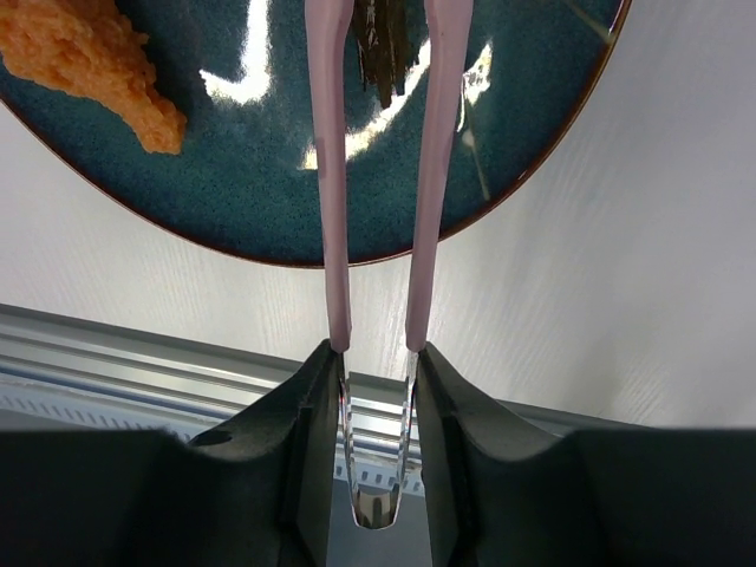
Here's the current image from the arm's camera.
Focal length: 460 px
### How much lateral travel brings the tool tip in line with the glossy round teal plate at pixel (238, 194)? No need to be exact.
Left 6 cm.

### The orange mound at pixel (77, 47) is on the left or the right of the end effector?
Left.

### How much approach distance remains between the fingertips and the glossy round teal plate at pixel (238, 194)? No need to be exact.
7 cm.

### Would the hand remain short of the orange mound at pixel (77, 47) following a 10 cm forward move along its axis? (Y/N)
N.

